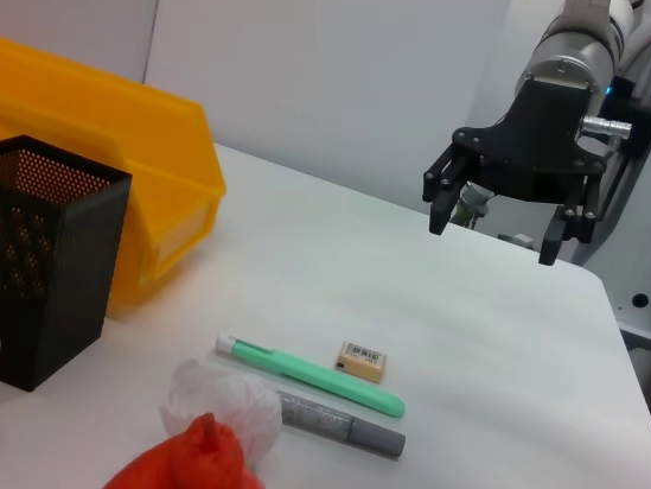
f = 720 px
Operator: Let me know the depth of the spot at (337, 76). Reply in plain English.
Robot: Estimated at 35.2 inches.
Operator: closest to cam between the spot at (267, 404) and the spot at (508, 65)? Reply in plain English.
Robot: The spot at (267, 404), it seems.
Operator: Report the point-to-point distance between the spot at (362, 175) and the spot at (29, 87). Reply in plain English.
Robot: They're about 17.7 inches apart.
